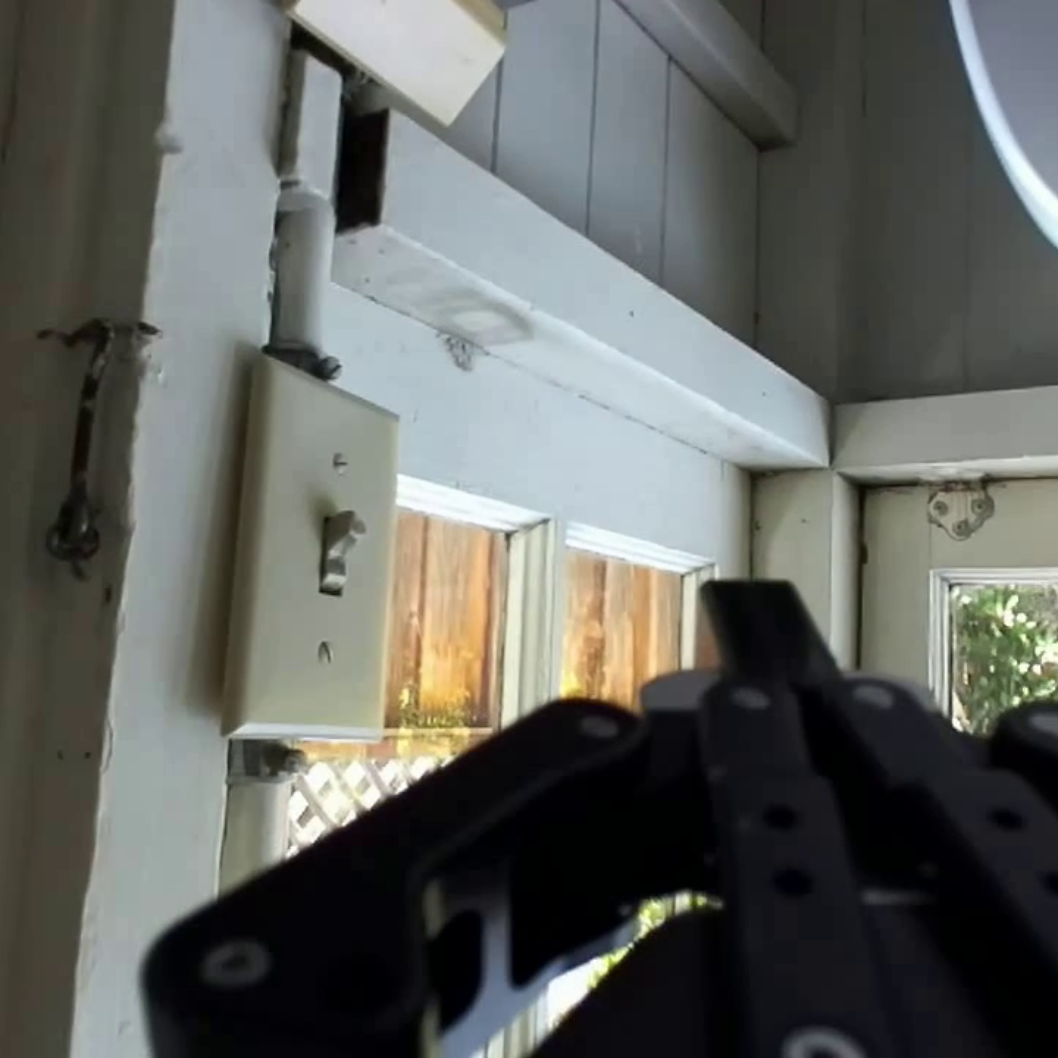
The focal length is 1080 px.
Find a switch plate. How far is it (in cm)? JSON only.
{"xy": [307, 637], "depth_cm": 32.7}
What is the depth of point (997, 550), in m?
0.70
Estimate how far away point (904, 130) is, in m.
0.74
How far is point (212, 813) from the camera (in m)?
0.31
